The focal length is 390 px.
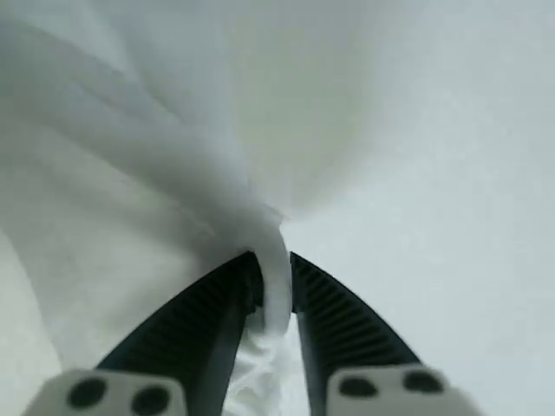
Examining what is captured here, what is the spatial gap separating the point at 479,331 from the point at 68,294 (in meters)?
0.167

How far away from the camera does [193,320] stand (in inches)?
3.83

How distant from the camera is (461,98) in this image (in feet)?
0.450

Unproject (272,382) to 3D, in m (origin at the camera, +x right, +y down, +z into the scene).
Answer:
(0.000, 0.071, 0.155)

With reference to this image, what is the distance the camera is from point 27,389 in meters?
0.145

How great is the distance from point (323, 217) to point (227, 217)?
35mm

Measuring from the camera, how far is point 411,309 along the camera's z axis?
16.4 cm

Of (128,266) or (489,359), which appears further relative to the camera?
(489,359)

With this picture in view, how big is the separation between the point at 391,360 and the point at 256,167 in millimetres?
73

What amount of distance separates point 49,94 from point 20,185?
0.030 meters

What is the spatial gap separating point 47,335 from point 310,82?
125mm

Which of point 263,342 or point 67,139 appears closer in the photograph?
point 67,139

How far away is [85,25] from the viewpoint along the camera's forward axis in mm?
107

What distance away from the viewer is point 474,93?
13.7 centimetres

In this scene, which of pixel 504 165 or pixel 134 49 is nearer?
pixel 134 49

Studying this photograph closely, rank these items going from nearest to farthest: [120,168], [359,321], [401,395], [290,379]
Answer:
[401,395] < [359,321] < [120,168] < [290,379]

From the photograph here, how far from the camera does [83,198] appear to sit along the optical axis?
0.406 ft

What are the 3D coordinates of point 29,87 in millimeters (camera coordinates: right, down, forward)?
(-68, -32, 111)

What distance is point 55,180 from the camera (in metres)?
0.120

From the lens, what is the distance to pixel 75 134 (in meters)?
0.117

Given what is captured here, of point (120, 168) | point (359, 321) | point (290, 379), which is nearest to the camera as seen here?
point (359, 321)

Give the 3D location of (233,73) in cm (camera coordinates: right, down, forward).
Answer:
(-1.2, -4.0, 12.2)

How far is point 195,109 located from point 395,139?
2.73 inches
